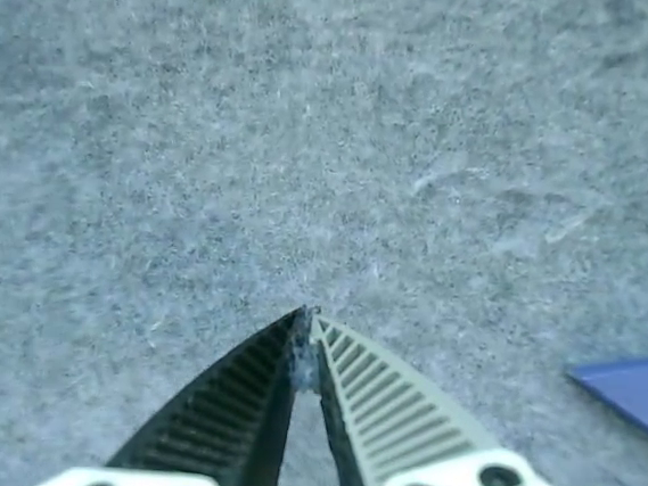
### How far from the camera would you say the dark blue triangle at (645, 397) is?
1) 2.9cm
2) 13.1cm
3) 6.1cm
2)

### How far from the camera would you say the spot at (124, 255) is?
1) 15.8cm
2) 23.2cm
1)

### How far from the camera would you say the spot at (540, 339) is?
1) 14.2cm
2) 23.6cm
1)

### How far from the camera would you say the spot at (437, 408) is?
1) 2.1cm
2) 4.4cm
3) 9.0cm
3)

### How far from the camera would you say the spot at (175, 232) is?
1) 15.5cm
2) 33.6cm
1)

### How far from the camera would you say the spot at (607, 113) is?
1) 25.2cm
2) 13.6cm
2)

